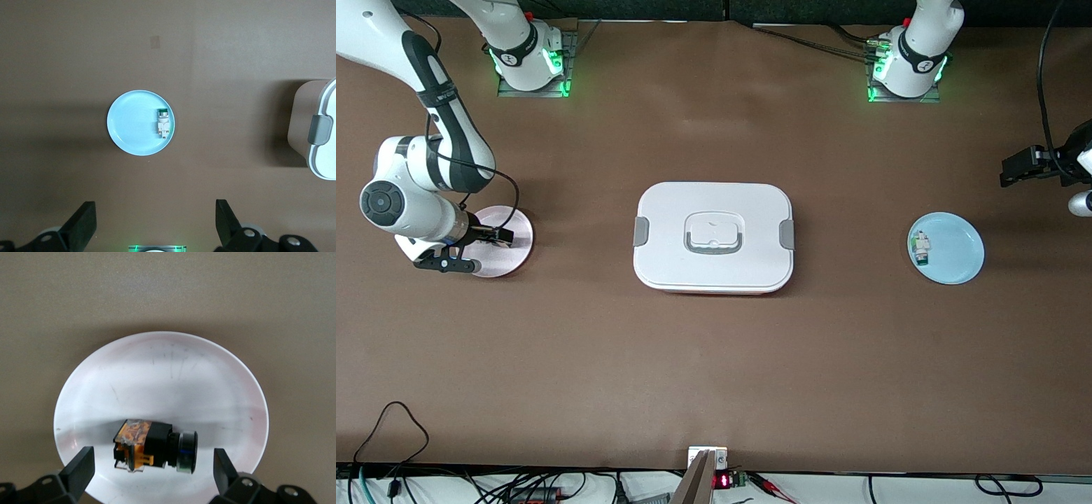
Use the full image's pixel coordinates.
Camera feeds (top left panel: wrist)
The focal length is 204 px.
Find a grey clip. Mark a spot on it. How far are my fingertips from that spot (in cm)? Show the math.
Where the fingertips would meet: pixel (157, 205), depth: about 16.4 cm
Grey clip: pixel (320, 128), depth: about 42.5 cm
Forward = object depth - fingertip depth = 42.5 - 16.4 = 26.1 cm
Right of the fingertips: about 32.8 cm
Down from the fingertips: about -6.1 cm
Total distance = sqrt(forward^2 + right^2 + down^2) = sqrt(26.1^2 + 32.8^2 + (-6.1)^2) = 42.4 cm
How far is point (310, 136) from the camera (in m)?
0.439
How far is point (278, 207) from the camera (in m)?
0.653
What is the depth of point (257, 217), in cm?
66.2
